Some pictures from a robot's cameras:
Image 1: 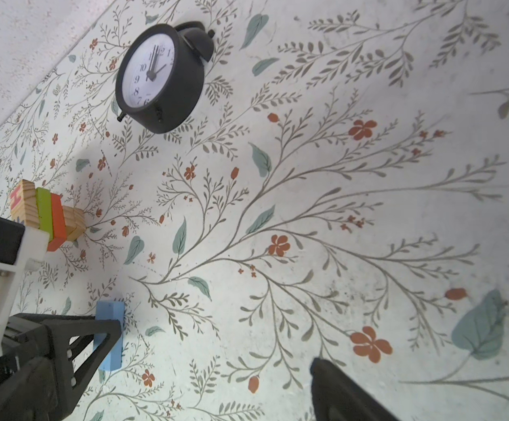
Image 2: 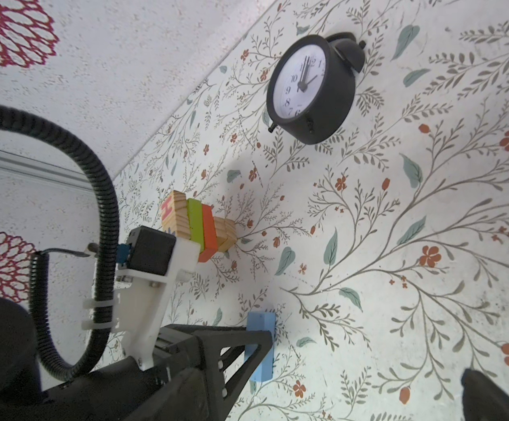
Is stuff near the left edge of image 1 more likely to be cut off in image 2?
no

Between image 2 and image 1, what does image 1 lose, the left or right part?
left

